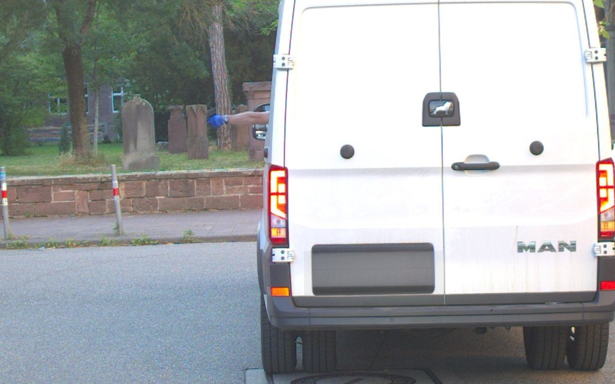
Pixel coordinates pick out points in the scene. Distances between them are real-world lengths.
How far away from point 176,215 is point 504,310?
16.5 m

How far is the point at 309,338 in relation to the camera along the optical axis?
9806 mm

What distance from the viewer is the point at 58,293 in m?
15.4

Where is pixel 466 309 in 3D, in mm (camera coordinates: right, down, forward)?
(841, 618, 9064)

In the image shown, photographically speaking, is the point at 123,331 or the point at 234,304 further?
the point at 234,304

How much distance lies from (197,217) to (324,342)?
14843 millimetres

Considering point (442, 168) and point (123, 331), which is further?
point (123, 331)

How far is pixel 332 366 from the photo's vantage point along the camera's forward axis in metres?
10.1

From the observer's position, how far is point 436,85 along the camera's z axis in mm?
9026

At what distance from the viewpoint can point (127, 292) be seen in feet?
50.5

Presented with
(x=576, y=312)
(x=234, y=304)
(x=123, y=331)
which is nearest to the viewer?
(x=576, y=312)

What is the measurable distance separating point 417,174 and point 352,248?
0.53 m

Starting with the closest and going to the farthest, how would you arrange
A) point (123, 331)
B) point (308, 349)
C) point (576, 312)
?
1. point (576, 312)
2. point (308, 349)
3. point (123, 331)

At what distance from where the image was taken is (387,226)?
357 inches

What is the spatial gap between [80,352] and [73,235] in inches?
459

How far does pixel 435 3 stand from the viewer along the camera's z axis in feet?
29.7

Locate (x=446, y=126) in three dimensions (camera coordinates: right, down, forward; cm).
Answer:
(74, -34, 902)

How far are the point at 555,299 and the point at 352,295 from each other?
3.54 ft

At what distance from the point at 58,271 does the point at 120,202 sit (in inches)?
316

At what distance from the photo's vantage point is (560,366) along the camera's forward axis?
1006 cm

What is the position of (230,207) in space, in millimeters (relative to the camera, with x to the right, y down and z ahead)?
(-1160, 231, 25524)

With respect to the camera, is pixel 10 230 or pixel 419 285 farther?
pixel 10 230

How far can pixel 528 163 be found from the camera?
9029 millimetres
